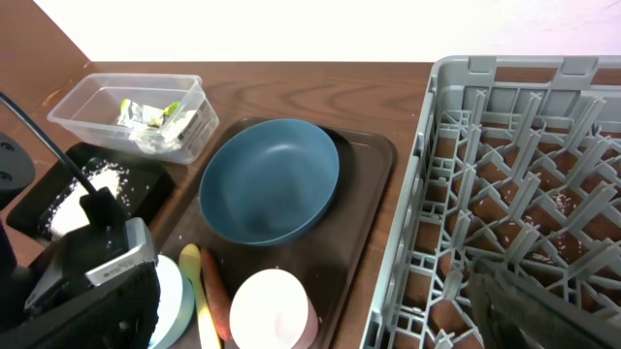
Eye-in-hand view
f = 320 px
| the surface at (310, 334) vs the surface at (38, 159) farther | the surface at (38, 159) |
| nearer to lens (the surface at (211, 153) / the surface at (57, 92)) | the surface at (211, 153) |
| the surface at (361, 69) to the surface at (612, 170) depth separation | 0.244m |
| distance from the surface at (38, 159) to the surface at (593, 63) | 0.993m |
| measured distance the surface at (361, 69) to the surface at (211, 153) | 0.314m |
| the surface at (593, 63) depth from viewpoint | 0.338m |
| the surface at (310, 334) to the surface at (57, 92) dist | 0.988m |
